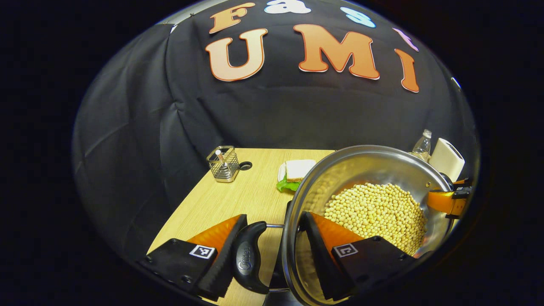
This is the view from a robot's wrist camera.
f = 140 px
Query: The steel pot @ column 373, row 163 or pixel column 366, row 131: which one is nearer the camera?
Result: the steel pot @ column 373, row 163
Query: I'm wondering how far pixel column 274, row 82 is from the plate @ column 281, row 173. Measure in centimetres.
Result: 38.6 centimetres
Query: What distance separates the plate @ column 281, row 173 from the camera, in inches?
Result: 17.3 inches
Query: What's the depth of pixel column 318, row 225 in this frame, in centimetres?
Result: 10.0 centimetres
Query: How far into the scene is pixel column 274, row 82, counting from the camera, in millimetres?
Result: 463 millimetres
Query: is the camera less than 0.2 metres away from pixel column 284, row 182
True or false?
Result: false
